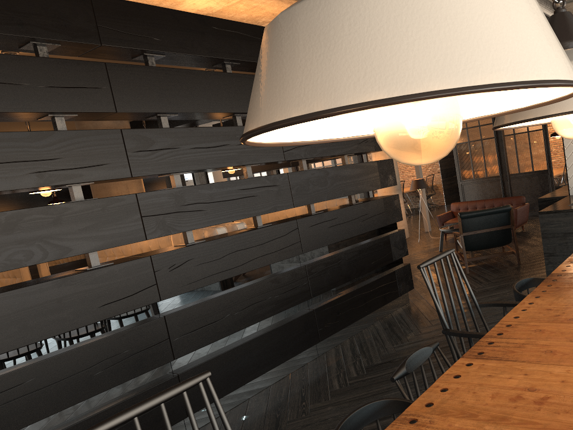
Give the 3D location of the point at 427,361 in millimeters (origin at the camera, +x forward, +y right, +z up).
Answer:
(3627, 1042, -1120)

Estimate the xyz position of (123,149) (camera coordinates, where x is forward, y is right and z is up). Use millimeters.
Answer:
(3374, -913, 384)

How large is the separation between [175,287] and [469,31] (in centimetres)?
330

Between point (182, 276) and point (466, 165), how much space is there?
842 centimetres

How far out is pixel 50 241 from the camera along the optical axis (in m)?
3.08

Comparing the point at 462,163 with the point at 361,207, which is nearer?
the point at 361,207

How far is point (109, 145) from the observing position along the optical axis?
332 cm

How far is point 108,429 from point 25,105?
2.22 metres

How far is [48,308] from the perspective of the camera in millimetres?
3050

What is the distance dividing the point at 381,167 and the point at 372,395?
248 cm

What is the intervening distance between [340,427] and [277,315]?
2.55m

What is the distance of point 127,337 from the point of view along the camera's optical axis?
329 centimetres

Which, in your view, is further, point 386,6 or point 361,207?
point 361,207

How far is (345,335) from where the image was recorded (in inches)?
181

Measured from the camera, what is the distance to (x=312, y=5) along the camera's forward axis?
420 millimetres

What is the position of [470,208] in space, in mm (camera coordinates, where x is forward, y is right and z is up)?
(8689, 3328, 136)

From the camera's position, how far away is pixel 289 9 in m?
0.44

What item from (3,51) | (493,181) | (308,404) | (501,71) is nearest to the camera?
(501,71)

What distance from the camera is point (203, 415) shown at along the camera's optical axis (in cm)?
362

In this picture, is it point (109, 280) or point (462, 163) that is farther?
point (462, 163)

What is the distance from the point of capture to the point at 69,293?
10.2ft

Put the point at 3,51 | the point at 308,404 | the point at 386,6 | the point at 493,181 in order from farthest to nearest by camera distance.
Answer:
the point at 493,181, the point at 3,51, the point at 308,404, the point at 386,6

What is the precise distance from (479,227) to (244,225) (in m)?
3.18
